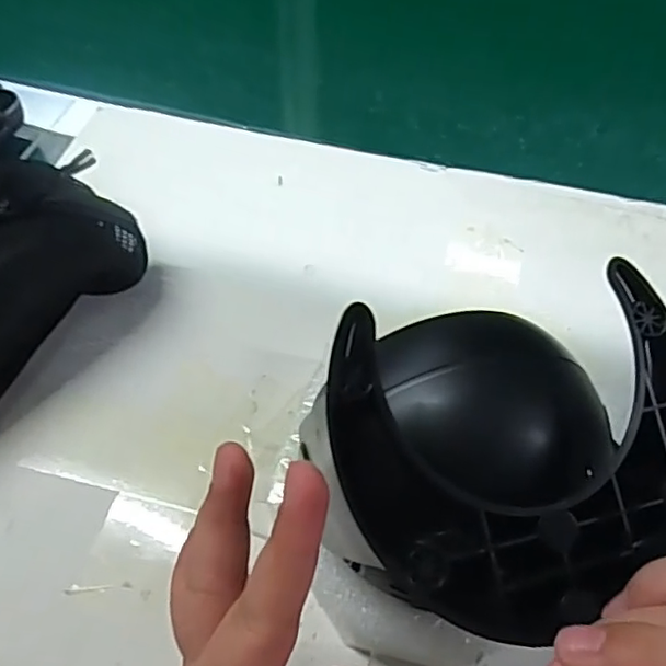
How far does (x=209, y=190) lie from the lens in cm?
42.3

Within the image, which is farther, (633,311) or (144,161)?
(144,161)

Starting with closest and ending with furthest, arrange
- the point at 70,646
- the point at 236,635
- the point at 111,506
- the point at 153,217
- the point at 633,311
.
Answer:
the point at 236,635 → the point at 633,311 → the point at 70,646 → the point at 111,506 → the point at 153,217

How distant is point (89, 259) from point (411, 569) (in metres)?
0.27

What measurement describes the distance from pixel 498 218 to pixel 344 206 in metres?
0.10

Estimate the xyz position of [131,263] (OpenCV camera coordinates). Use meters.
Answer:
(-0.110, -0.038, 0.374)

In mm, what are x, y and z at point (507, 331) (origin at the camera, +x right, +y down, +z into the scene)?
(68, -1, 253)

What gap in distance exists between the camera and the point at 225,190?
425 millimetres

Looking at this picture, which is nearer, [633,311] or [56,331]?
[633,311]

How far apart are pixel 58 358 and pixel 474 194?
26.8 cm

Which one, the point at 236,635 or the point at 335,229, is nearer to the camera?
the point at 236,635

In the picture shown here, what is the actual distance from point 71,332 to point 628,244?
33.1cm

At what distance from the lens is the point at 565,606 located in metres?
0.18

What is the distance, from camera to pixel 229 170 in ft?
1.43

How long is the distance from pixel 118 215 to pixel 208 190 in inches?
2.74

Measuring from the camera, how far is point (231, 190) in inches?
16.76

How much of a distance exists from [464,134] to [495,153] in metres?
0.03

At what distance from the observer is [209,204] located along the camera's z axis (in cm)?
41.6

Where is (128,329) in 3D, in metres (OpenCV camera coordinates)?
(-0.111, -0.002, 0.371)

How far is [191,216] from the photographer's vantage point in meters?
0.41

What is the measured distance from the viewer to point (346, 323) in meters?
0.19

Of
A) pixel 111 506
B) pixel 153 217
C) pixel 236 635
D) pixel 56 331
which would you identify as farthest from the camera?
pixel 153 217

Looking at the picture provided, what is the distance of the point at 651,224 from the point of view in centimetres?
41.1
